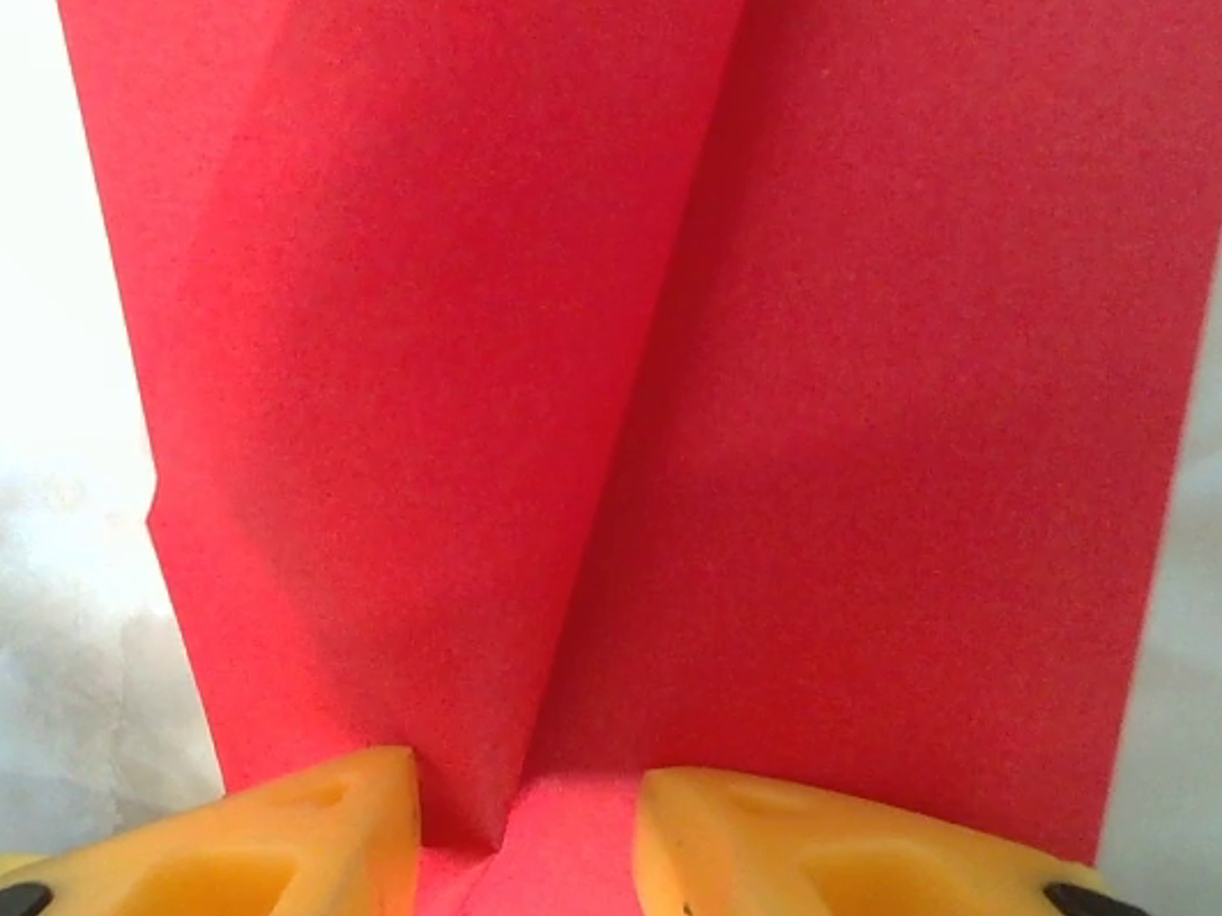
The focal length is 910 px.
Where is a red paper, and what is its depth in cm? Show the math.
Location: (399, 159)
Edges: (153, 437), (1177, 437)
Size in pixels = 1177 - 153 = 1024 px
Physical size ≈ 9.5 cm
Distance = focal length · physical size / size in pixels = 910 · 9.5 / 1024 = 8.4 cm
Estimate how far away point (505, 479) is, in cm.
8.2
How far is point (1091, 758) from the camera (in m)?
0.070
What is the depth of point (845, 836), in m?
0.070
